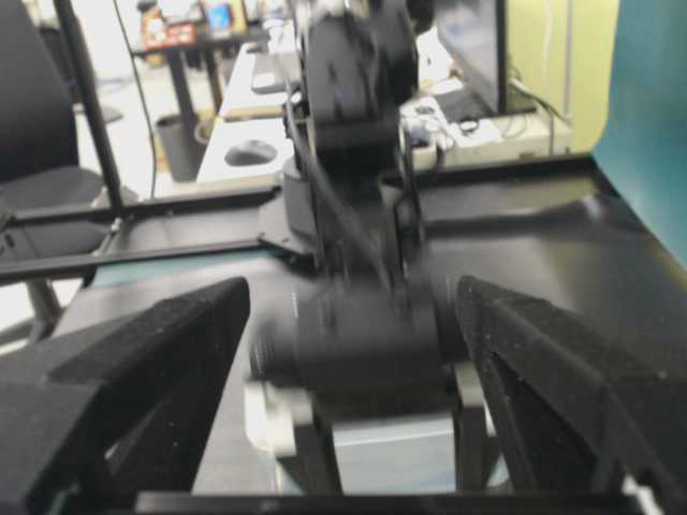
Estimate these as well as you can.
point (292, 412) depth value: 289 mm.
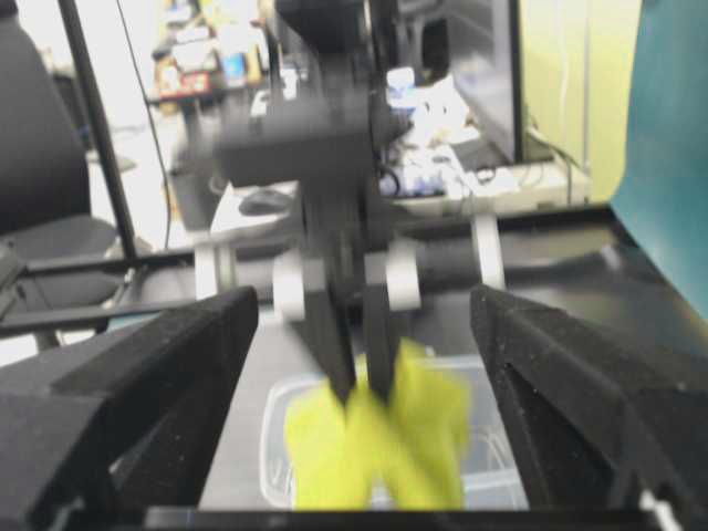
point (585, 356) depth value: 99 mm.
